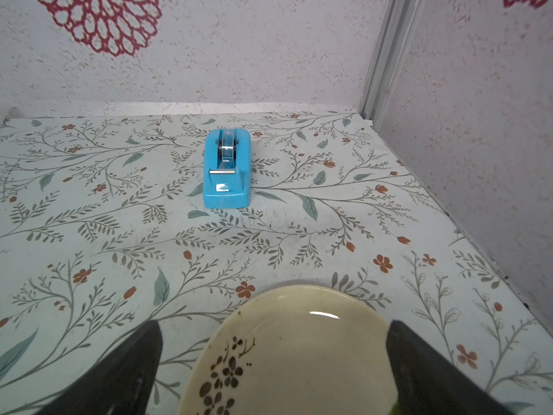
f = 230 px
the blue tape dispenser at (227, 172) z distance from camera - 24 centimeters.
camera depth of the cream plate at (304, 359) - 16 centimeters.
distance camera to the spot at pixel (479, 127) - 28 centimeters.
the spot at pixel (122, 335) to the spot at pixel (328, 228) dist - 19 centimeters.
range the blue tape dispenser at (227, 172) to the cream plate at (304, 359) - 17 centimeters.
